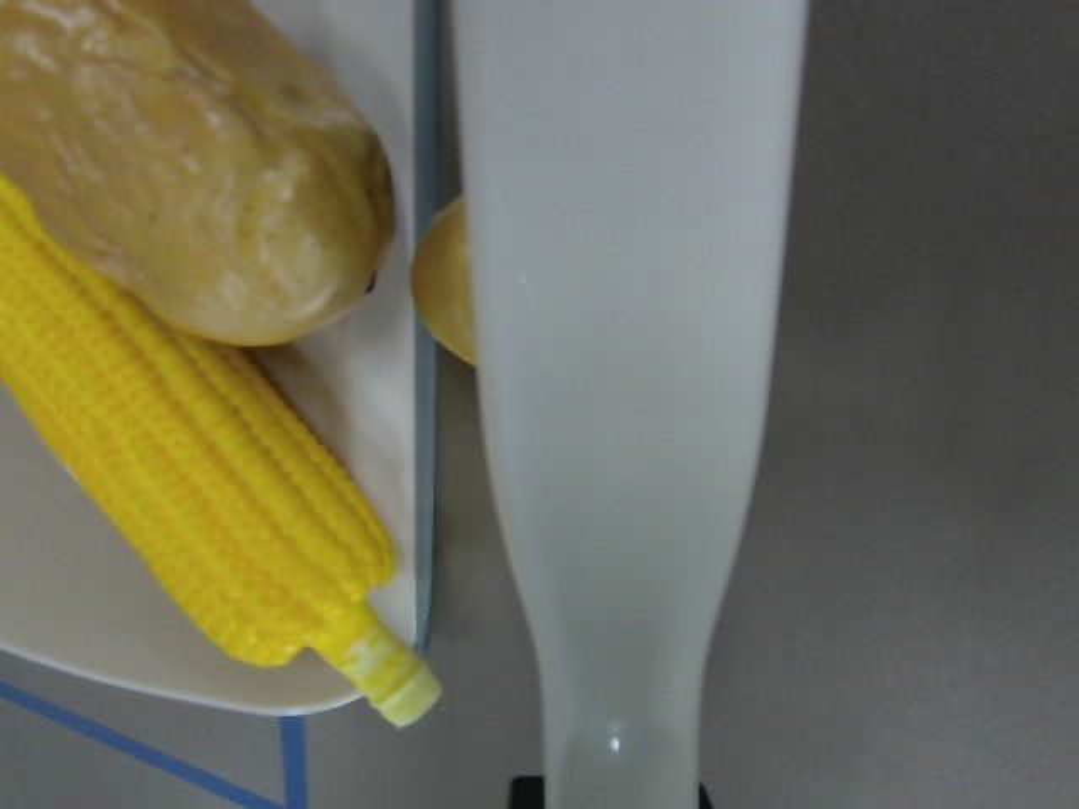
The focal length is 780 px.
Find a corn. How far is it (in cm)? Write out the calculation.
Location: (245, 518)
Edges: (117, 526), (274, 391)
Size in pixels = √((274 - 117)² + (526 - 391)²) = 207 px
Physical size ≈ 4.8 cm
Depth = focal length × physical size / size in pixels = 780 × 4.8 / 207 = 18.1 cm
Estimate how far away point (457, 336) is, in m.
0.150
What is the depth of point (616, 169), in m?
0.094
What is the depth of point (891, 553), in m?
0.176
